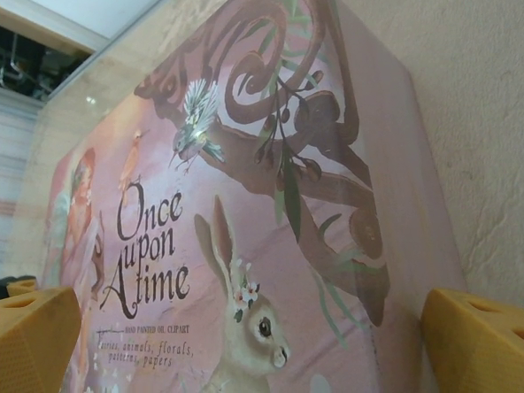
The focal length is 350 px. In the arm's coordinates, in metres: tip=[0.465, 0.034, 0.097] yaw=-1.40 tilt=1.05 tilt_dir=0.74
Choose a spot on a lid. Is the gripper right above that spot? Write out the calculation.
Lid: pixel (257, 216)
Where the gripper would land: (249, 304)
Offset right in the picture ≈ 0.007 m
Offset up in the picture ≈ 0.023 m
Picture right, in the arm's axes = (cos(yaw), sin(yaw)) = (cos(-1.40), sin(-1.40)) = (0.170, -0.985)
Picture up, in the arm's axes = (-sin(yaw), cos(yaw)) = (0.985, 0.170)
Move = offset right × picture right + offset up × picture up = 0.007 × (0.170, -0.985) + 0.023 × (0.985, 0.170) = (0.024, -0.003) m
Target = tip + move = (0.465, 0.034) + (0.024, -0.003) = (0.489, 0.031) m
Distance to move = √(0.024² + (-0.003)²) = 0.024 m
Lined up (within 0.02 m)? 0.024 ≥ 0.02, so no
